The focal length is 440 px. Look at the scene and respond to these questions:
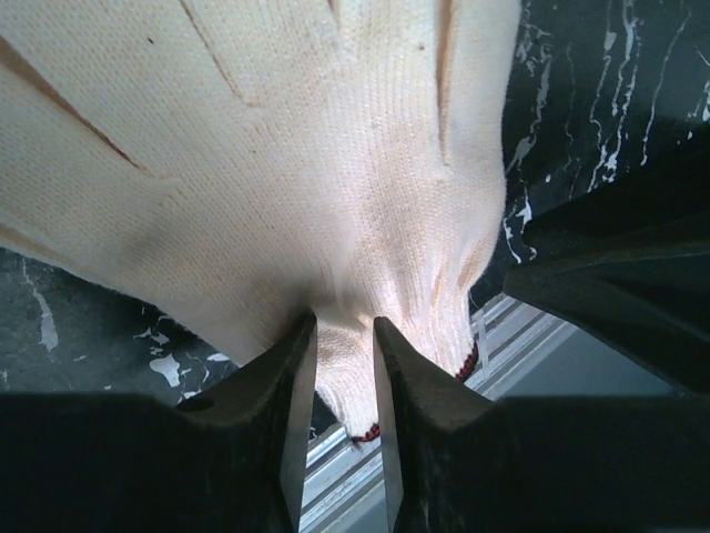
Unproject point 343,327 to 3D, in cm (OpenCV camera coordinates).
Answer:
(-0.1, 2.0, 15.1)

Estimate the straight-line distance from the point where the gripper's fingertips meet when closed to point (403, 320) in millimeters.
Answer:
25

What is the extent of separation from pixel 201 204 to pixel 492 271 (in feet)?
0.509

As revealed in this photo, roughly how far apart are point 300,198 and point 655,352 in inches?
5.05

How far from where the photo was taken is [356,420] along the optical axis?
7.27 inches

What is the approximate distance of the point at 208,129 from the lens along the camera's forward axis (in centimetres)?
9.9

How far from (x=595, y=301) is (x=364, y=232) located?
83 millimetres

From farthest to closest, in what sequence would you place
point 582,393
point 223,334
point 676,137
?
1. point 582,393
2. point 676,137
3. point 223,334

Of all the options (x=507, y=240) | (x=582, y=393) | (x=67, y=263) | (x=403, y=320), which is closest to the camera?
(x=67, y=263)

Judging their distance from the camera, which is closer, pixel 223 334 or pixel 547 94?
pixel 223 334

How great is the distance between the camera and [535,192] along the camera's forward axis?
20.4cm

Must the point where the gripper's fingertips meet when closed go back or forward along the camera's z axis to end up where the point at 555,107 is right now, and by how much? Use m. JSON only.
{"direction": "forward", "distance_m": 0.032}

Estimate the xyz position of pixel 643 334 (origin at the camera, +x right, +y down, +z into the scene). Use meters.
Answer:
(0.102, 0.022, 0.147)

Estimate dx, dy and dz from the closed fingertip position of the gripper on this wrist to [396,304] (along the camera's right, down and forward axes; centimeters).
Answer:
(1.9, -0.6, 0.7)

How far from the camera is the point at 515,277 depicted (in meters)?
0.161

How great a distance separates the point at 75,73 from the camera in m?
0.085

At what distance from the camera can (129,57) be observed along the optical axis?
3.43 inches

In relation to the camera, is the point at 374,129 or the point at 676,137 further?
the point at 676,137

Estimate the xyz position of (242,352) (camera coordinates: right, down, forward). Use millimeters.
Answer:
(-33, 26, 136)

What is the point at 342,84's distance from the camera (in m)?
0.108

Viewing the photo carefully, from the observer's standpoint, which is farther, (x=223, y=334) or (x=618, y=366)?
(x=618, y=366)

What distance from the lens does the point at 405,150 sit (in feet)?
0.415

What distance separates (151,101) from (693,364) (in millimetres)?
173

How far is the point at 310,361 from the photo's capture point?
5.02 inches

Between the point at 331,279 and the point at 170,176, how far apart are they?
5.8cm

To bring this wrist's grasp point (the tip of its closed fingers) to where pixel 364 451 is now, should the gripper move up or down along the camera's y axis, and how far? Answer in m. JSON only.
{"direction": "down", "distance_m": 0.079}

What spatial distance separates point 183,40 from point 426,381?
0.086 metres
